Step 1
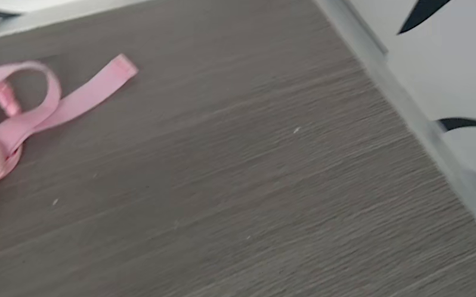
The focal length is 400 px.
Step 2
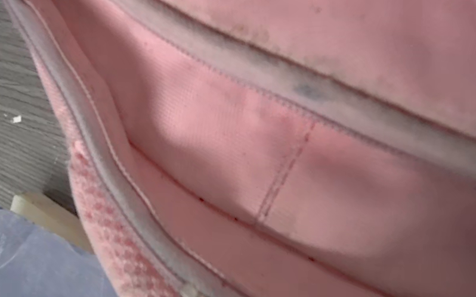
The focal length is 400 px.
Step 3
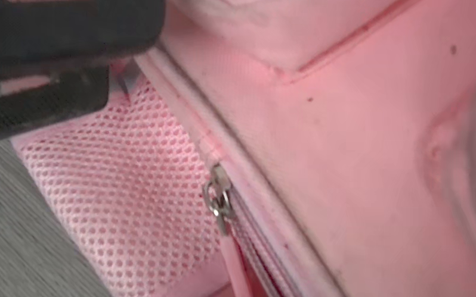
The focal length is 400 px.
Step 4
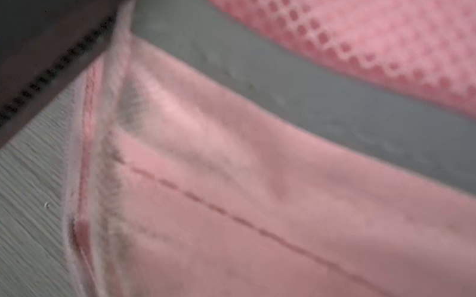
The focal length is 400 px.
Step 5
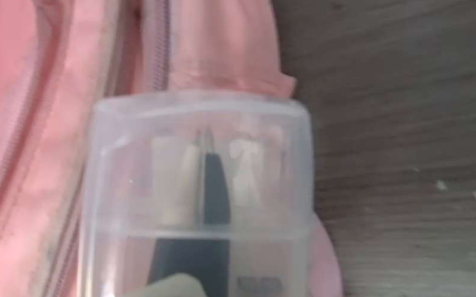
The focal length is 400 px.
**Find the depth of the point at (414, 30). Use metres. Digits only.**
0.157

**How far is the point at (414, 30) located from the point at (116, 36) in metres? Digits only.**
0.109

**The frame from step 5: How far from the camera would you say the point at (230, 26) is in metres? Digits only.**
0.140

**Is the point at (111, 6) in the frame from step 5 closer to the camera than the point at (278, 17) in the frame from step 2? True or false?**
false

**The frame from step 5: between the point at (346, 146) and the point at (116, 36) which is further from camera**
point at (346, 146)

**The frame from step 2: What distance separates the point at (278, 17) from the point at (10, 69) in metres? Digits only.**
0.163

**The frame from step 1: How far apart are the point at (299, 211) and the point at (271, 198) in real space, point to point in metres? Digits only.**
0.022

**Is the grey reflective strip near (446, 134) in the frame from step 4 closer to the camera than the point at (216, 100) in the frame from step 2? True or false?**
true

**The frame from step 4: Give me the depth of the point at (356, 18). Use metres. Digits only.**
0.056

